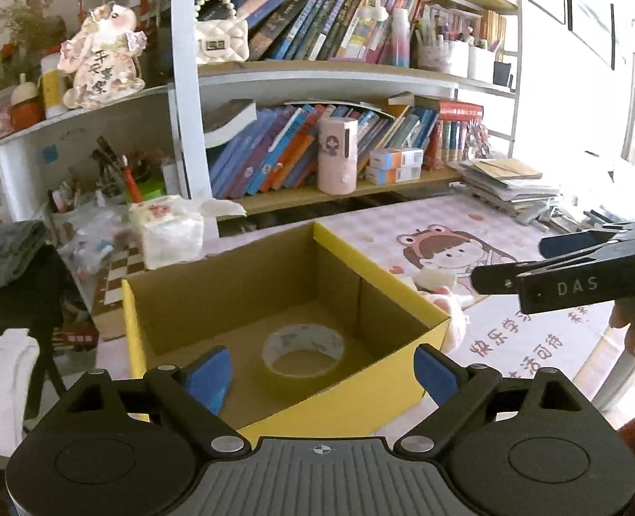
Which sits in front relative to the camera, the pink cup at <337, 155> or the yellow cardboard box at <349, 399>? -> the yellow cardboard box
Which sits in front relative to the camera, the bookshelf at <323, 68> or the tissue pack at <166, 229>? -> the tissue pack
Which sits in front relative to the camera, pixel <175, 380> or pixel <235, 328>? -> pixel <175, 380>
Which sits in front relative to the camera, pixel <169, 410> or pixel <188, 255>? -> pixel <169, 410>
